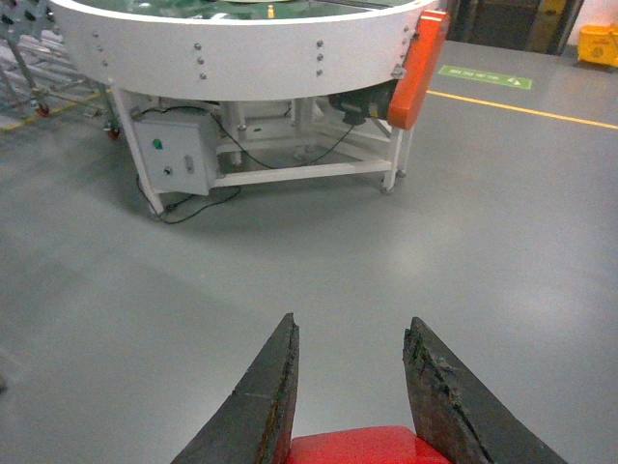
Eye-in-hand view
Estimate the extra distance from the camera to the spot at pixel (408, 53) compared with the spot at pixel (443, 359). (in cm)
Estimated 137 cm.
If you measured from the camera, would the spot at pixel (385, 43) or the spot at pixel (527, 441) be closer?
The spot at pixel (527, 441) sits closer.
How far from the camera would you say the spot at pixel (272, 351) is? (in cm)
That's 8 cm.
